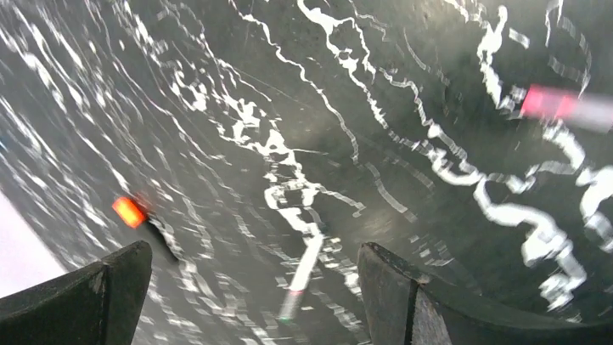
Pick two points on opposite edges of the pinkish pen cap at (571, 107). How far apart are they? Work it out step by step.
Physical span: about 1.5 cm
Edge pixels: (569, 123), (574, 94)
Span in the image = sqrt((574 - 569)^2 + (123 - 94)^2) = 29 px
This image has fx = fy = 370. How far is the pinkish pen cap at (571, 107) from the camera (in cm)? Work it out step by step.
Distance from the camera = focal length * physical span / span in the image = 370 * 1.5 / 29 = 19.1 cm
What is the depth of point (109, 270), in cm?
11.0
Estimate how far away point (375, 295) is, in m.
0.127
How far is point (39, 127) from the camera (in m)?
0.520
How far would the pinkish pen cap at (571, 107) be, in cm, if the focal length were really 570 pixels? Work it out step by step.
Distance from the camera = focal length * physical span / span in the image = 570 * 1.5 / 29 = 29.5 cm
